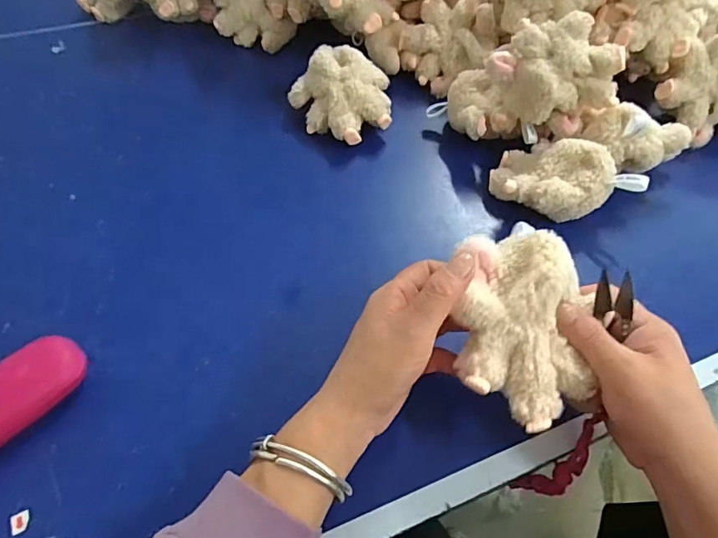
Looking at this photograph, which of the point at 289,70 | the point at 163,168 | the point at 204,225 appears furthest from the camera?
the point at 289,70

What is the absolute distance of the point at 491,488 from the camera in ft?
1.070

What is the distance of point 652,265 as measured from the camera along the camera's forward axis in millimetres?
430

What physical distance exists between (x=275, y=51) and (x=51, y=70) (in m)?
0.292

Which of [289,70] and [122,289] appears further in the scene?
[289,70]

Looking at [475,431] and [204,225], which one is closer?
[475,431]

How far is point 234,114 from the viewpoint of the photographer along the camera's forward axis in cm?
57.9

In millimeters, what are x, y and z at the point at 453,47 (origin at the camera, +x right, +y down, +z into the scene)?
(115, -268, 569)

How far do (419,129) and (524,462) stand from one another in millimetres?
376

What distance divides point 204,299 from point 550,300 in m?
0.292

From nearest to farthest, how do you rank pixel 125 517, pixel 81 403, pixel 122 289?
pixel 125 517 → pixel 81 403 → pixel 122 289

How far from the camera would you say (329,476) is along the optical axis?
0.279 m

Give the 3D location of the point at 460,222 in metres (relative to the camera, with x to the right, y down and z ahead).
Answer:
(0.103, -0.046, 0.471)

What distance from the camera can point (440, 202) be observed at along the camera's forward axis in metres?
0.489

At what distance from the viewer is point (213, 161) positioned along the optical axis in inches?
21.02

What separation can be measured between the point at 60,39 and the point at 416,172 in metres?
0.540

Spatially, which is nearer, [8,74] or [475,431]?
[475,431]

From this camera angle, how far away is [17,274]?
0.444 meters

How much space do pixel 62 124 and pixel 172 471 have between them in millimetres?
452

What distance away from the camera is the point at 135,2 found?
0.697 meters

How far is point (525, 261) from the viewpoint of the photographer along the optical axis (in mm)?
318

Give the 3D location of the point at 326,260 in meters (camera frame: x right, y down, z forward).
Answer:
(-0.030, -0.008, 0.457)

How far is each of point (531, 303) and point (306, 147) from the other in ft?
1.119
